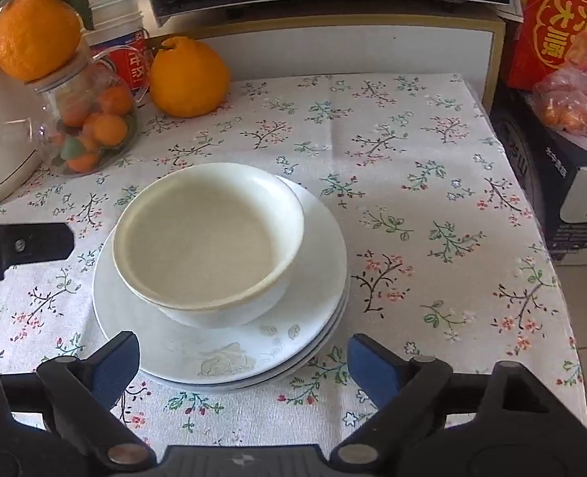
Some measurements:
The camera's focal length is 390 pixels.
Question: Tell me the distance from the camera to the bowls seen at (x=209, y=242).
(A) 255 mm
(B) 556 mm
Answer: A

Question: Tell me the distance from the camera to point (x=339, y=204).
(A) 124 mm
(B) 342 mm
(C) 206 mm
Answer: B

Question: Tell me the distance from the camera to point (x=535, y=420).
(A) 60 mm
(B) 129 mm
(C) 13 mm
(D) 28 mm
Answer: A

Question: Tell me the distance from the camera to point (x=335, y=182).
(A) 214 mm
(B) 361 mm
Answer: B

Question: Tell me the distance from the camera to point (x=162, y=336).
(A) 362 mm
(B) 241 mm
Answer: B

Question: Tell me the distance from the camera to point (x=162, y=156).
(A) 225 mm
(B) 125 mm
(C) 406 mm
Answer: C

